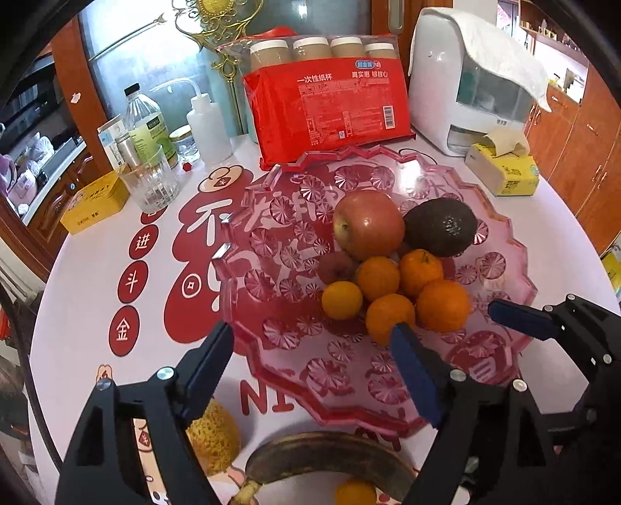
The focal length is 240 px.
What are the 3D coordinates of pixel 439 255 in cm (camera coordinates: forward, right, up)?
(19.8, 12.1, 0.7)

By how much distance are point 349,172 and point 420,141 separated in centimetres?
26.1

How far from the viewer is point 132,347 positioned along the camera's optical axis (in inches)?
7.72

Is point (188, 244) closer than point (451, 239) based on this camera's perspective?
No

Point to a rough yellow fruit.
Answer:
(213, 439)

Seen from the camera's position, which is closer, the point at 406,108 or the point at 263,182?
the point at 263,182

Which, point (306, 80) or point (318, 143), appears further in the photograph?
point (318, 143)

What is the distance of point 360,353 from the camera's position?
0.169 metres

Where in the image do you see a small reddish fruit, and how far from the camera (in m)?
[336,266], 0.205 m

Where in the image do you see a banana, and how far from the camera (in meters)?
(330, 452), 0.122 meters

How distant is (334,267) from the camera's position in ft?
0.674

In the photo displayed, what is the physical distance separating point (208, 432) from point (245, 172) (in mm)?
346

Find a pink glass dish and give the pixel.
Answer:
(280, 310)

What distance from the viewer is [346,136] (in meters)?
0.323

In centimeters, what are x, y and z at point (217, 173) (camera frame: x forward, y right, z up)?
(35.8, -15.4, 15.1)

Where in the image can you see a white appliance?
[465,85]

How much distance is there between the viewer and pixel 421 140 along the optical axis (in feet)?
1.290

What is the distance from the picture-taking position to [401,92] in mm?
313

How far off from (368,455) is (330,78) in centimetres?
41.6

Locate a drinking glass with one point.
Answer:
(149, 182)

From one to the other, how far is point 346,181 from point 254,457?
27.7 cm

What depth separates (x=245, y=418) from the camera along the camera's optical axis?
162mm

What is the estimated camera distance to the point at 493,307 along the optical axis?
128mm
